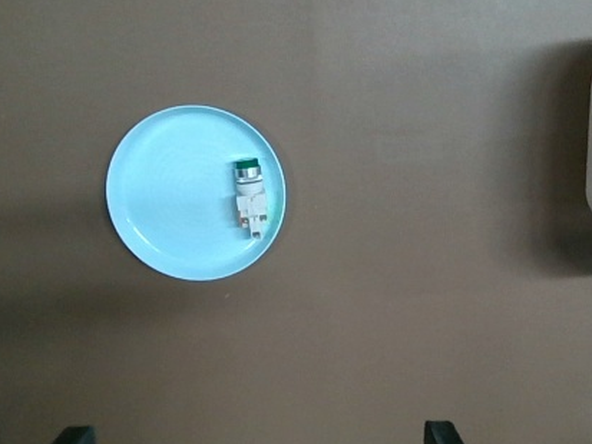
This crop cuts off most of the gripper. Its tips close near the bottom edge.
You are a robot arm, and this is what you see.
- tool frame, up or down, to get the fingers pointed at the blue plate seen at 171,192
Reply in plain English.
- In the gripper's own frame, the vertical direction toward the blue plate seen at 171,192 is up.
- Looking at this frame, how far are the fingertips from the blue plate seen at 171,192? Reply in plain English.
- The distance from the fingertips to the blue plate seen at 171,192 is 0.449 m.
